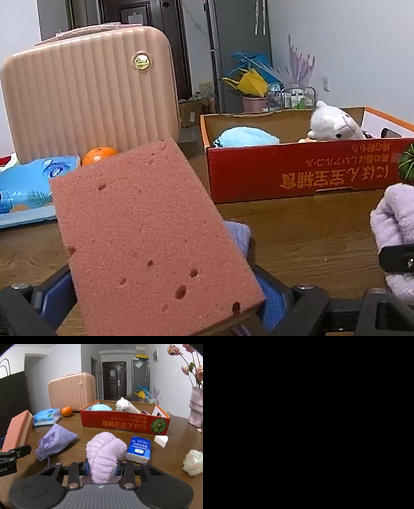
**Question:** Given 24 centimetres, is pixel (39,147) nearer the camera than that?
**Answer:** No.

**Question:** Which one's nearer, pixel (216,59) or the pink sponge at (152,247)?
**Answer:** The pink sponge at (152,247).

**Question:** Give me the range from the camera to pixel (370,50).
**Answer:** 134 centimetres.

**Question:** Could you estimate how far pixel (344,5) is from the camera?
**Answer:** 148 centimetres.

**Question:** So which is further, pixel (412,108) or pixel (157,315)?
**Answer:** Pixel (412,108).

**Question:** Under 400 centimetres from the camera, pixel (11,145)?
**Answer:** Yes.

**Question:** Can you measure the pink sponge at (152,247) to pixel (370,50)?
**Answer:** 156 centimetres.

